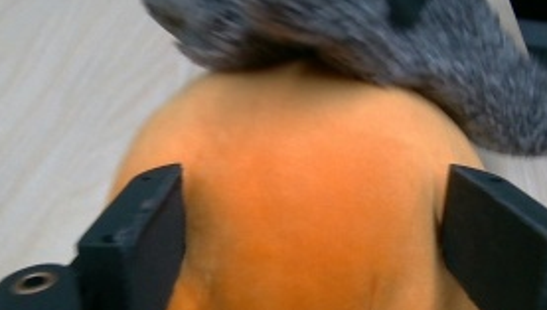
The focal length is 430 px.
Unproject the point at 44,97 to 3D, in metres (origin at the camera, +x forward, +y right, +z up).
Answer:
(0.285, -0.152, 0.038)

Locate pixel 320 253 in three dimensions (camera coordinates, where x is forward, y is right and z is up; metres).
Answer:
(0.083, 0.009, -0.019)

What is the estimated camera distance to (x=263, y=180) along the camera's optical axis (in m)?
0.089

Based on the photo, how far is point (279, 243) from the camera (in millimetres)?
85

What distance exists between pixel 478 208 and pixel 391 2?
0.209 ft

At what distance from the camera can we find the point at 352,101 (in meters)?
0.096

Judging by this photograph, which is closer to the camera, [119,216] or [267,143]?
[119,216]

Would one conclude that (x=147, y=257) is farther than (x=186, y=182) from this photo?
No

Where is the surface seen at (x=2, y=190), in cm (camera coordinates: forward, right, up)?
(23.1, -14.6, -1.9)

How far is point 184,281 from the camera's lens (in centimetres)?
8.9

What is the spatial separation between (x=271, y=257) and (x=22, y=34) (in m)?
0.349

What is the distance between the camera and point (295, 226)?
0.085 metres

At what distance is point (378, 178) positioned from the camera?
0.284 ft

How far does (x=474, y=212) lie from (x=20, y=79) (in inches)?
12.43

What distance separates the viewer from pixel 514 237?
68mm

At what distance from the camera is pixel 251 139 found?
0.095 metres

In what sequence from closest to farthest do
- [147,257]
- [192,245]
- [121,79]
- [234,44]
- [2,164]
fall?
[147,257] < [192,245] < [234,44] < [2,164] < [121,79]

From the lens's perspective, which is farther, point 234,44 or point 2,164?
point 2,164

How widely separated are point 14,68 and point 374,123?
0.308 metres

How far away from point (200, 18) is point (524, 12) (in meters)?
1.301

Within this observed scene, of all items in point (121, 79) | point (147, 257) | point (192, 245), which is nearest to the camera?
point (147, 257)

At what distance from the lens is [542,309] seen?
0.063 metres

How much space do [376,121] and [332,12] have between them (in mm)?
29
